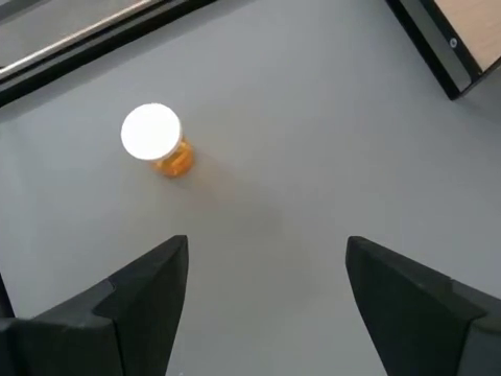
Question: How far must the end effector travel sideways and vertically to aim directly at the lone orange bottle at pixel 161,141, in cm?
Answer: 7 centimetres to the left and 0 centimetres up, then it's aligned.

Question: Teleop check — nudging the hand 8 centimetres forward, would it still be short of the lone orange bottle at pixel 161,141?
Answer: yes

